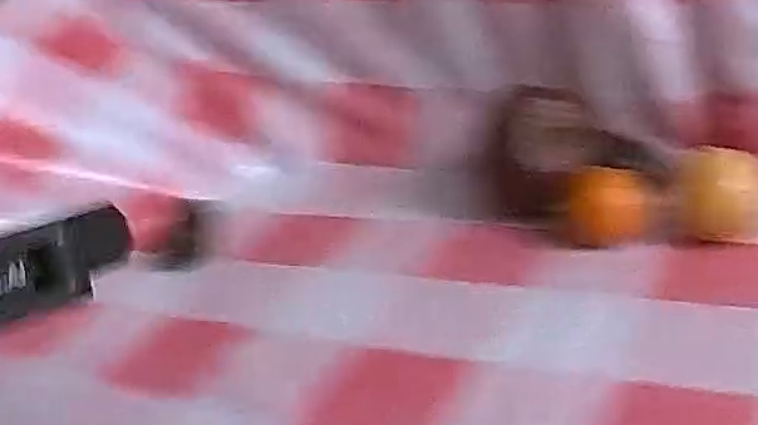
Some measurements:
width of the orange fruit located at (606, 204) in scene (inches) = 1.6
